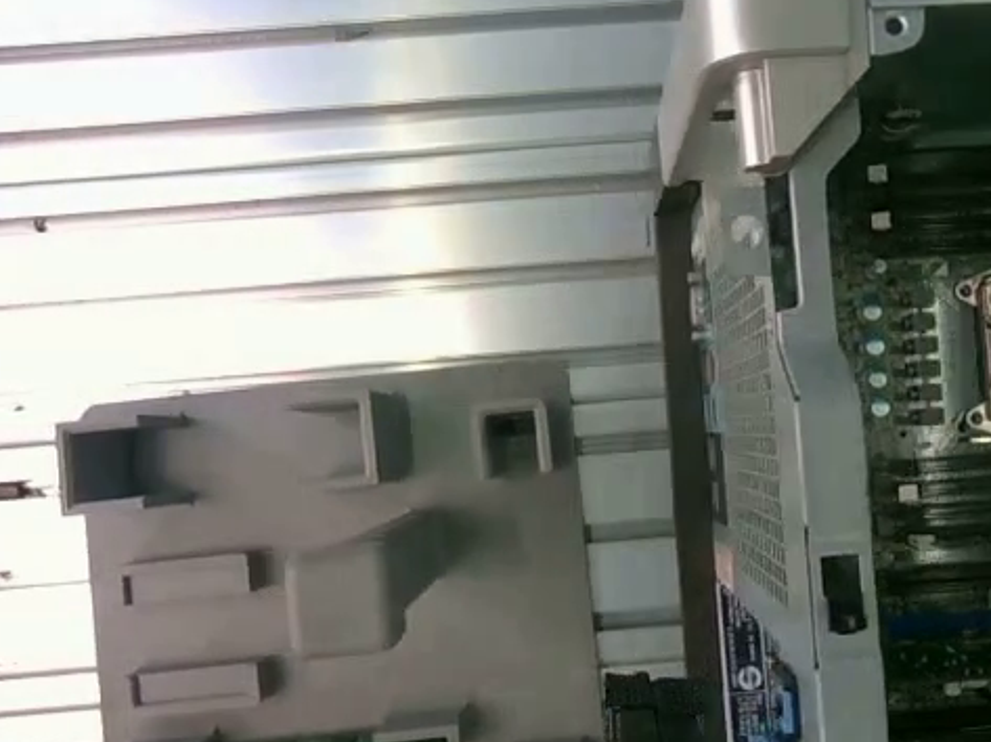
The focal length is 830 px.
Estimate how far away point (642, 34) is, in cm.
38.2
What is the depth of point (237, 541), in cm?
36.1
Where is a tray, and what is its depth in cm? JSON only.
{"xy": [501, 573], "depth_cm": 36.5}
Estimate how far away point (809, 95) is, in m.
0.21
